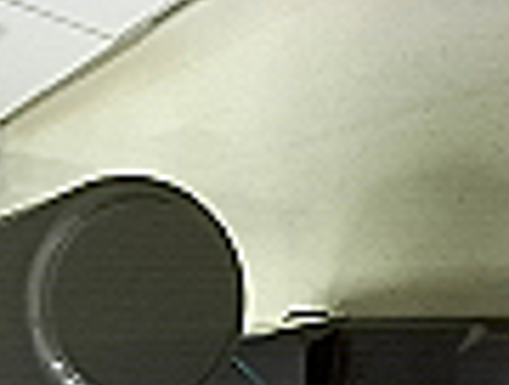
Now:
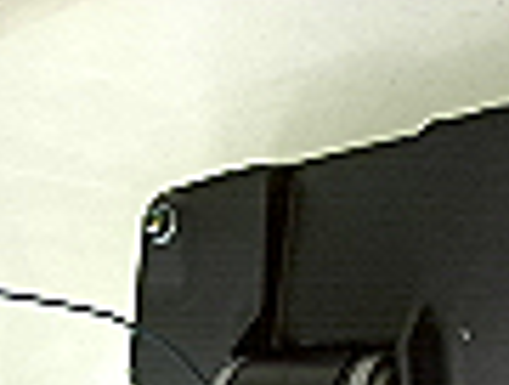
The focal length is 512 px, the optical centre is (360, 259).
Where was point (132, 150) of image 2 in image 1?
hidden
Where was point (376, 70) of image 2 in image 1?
[443, 185]
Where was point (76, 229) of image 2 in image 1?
hidden
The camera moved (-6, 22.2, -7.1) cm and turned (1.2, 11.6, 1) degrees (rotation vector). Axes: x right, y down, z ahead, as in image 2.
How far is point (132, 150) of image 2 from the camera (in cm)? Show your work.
Match in image 1: hidden, so can't triangulate
Estimated depth ≈ 114.2 cm
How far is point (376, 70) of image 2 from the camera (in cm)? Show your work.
Match in image 1: (443, 185)
Lens distortion: small
Corrected for the turn = (443, 185) rotated by (-1.2, -11.6, -1) degrees = (337, 196)
Shift in y = 196 - 70 = 126 px
Pixels from centre = 196 - 259 = -63 px
Depth = (focal length · move down - pixels from centre · move ahead) / shift = (512 · 22.2 - (-63) · (-7.1)) / 126 = (11366.4 - 447.3) / 126 = 10919.1 / 126 = 86.7 cm
